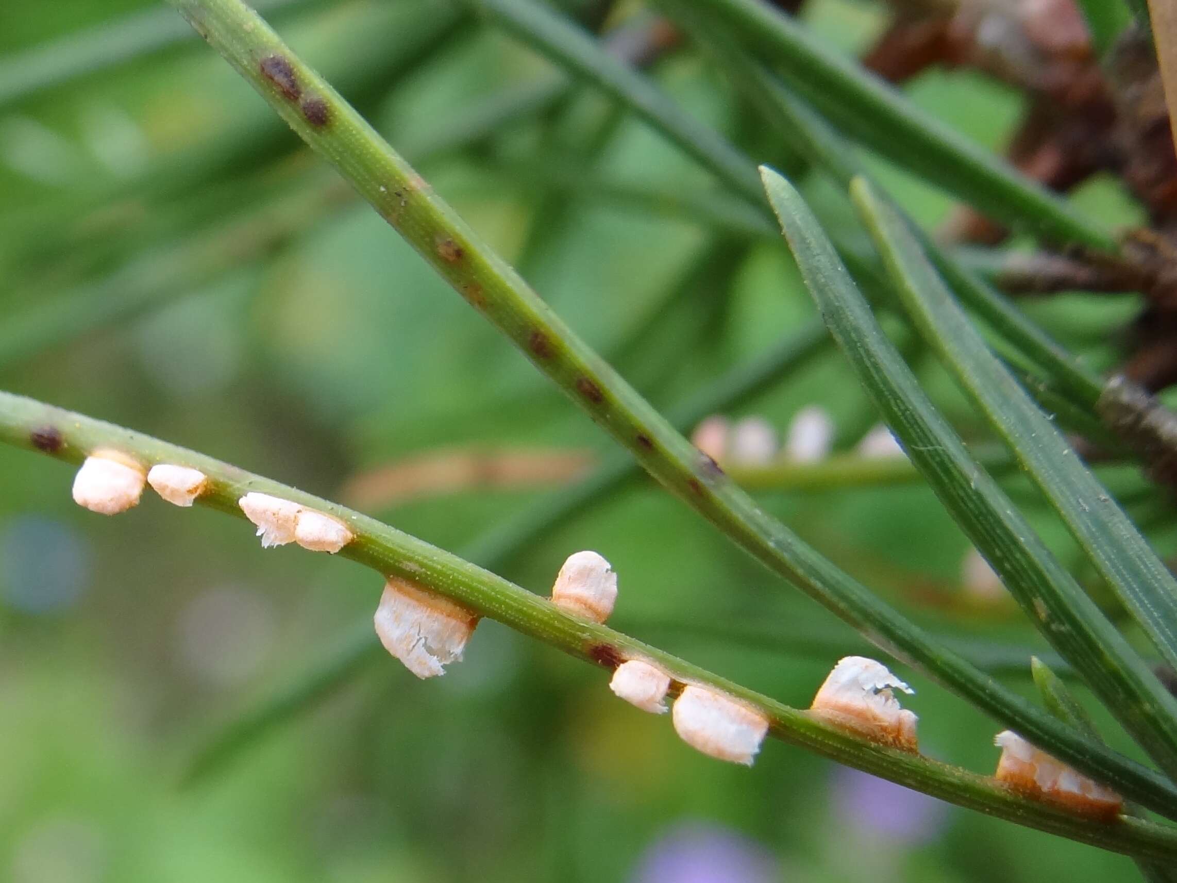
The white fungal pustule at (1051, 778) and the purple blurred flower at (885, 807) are 90 millimetres apart.
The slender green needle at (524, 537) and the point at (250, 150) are 27 millimetres apart.
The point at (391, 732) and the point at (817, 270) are 132 millimetres apart.
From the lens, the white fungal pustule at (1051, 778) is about 33 millimetres away.
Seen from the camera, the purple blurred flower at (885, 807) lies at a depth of 118 millimetres.
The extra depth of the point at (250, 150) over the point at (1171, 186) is 23 millimetres.
